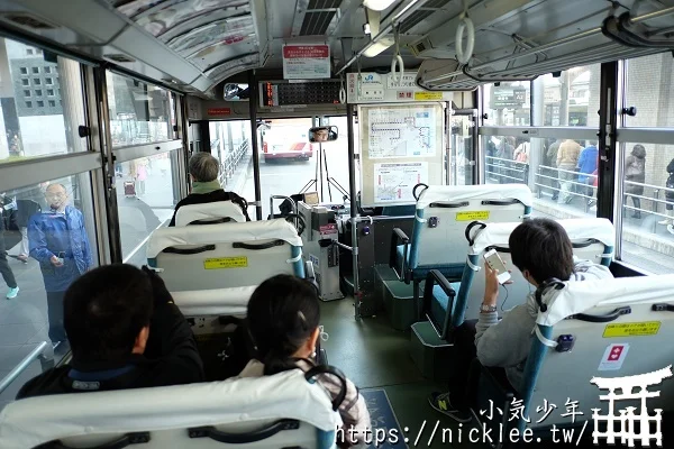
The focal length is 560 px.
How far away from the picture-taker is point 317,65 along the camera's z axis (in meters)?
5.17

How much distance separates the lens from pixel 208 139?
6.91 metres

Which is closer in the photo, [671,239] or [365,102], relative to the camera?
[671,239]

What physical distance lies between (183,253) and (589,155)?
3.11m

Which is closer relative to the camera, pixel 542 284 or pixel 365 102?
pixel 542 284

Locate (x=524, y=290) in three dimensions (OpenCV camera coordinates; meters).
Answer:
(1.09, 0.38, 3.27)

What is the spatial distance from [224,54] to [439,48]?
1774 millimetres

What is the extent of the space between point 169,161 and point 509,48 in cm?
375

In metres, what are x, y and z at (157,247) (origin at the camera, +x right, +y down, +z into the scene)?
(-0.94, 0.12, 2.95)

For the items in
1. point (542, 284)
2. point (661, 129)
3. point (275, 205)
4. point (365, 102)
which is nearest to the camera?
point (542, 284)

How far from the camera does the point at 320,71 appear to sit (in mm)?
5184

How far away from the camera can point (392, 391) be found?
12.3 ft

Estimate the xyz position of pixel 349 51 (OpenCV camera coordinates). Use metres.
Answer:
(0.13, -1.76, 5.71)

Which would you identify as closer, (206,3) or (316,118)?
(206,3)

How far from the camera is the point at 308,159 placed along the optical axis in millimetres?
7293

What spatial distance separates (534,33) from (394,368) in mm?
2439

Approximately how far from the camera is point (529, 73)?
13.9 ft

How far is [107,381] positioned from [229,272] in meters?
1.54

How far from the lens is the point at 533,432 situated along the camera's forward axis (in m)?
2.30

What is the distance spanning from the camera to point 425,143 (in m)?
6.14

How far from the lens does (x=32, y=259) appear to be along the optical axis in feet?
9.12

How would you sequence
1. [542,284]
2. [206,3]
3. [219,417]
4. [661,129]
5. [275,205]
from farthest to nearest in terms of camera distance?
[275,205] → [661,129] → [206,3] → [542,284] → [219,417]

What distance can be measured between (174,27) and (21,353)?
1838 mm
